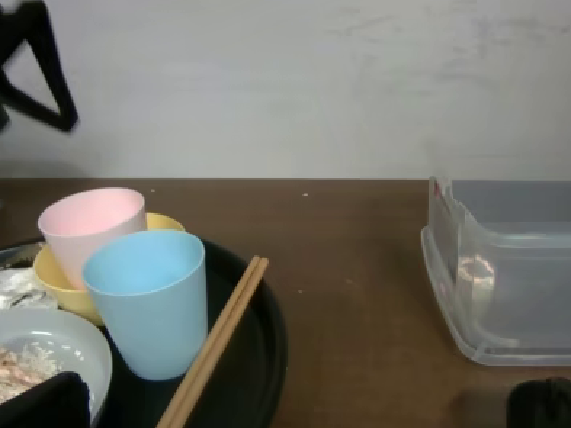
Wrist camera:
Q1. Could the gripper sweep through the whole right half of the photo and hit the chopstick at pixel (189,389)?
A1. no

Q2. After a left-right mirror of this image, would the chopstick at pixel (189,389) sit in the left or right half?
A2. right

